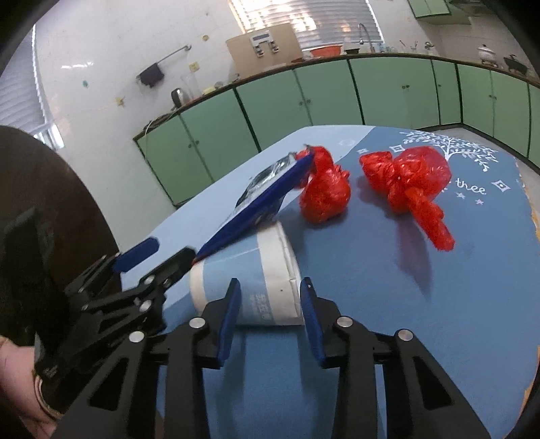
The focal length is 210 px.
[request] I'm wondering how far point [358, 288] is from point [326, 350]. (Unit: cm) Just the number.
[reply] 9.3
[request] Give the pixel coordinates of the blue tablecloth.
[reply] [439, 304]
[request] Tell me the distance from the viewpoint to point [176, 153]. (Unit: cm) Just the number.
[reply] 145.3
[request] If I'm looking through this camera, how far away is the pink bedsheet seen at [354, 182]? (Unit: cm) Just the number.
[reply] Not in view
